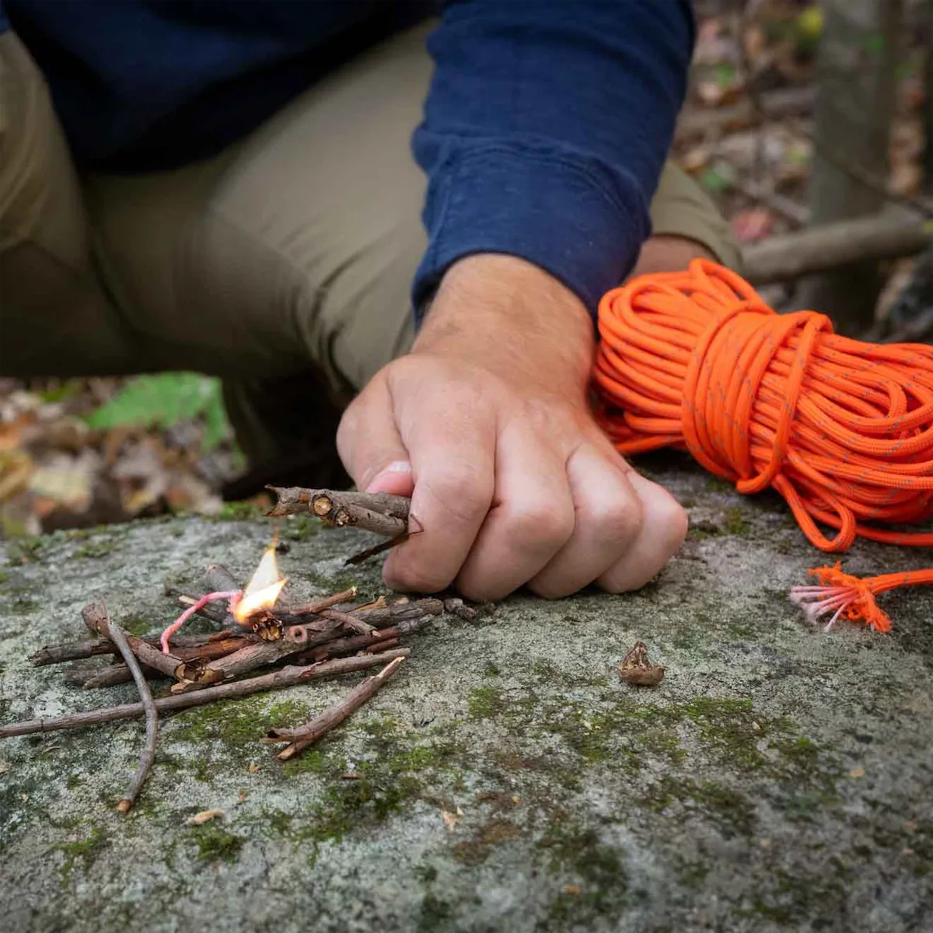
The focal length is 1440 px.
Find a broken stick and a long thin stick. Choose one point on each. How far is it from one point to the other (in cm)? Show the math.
Broken stick: pixel (146, 708), depth: about 40.1 cm
Long thin stick: pixel (111, 648), depth: about 42.5 cm
Offset across the image: about 2.1 cm
Depth offset = 42.5 - 40.1 = 2.4 cm
Straight-line distance = sqrt(offset across the image^2 + depth offset^2) = sqrt(2.1^2 + 2.4^2) = 3.2 cm
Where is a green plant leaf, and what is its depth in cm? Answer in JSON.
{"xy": [165, 404], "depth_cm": 100.9}
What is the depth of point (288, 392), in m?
0.840
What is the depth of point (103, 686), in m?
0.422
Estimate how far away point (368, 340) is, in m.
0.609
